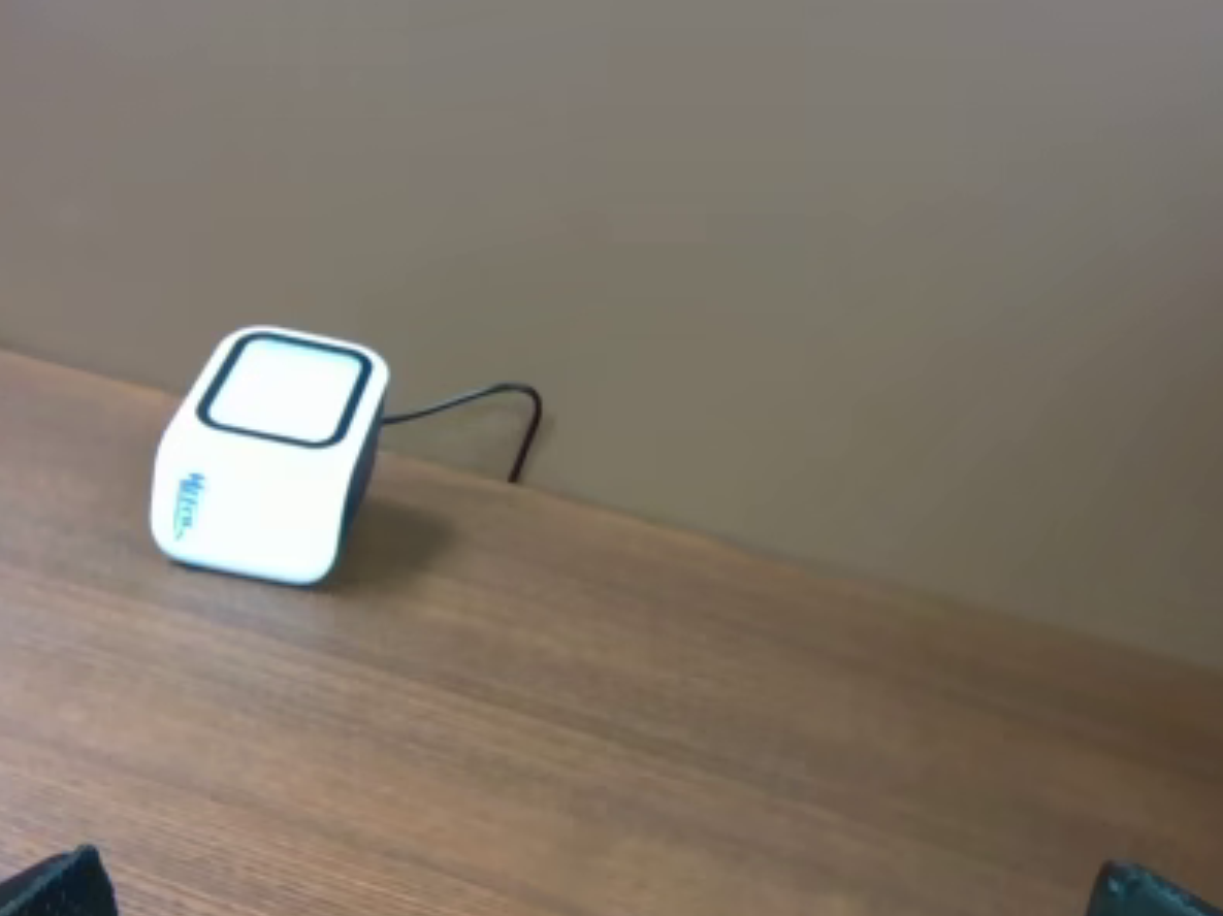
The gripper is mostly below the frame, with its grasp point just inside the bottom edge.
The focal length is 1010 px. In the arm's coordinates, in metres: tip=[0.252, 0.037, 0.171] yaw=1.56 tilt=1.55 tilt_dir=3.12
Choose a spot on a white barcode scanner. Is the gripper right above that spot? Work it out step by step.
White barcode scanner: at (274, 431)
Going straight down, the gripper lands: below the picture
Error right in the picture ≈ -0.132 m
Error up in the picture ≈ 0.376 m
Picture right, in the arm's axes = (cos(yaw), sin(yaw)) = (cos(1.56), sin(1.56)) = (0.011, 1.000)
Picture up, in the arm's axes = (-sin(yaw), cos(yaw)) = (-1.000, 0.011)
Move = error right × picture right + error up × picture up = -0.132 × (0.011, 1.000) + 0.376 × (-1.000, 0.011) = (-0.377, -0.128) m
Target = tip + move = (0.252, 0.037) + (-0.377, -0.128) = (-0.125, -0.091) m
Distance to move = √((-0.377)² + (-0.128)²) = 0.398 m
Lined up (within 0.02 m)? 0.398 ≥ 0.02, so no
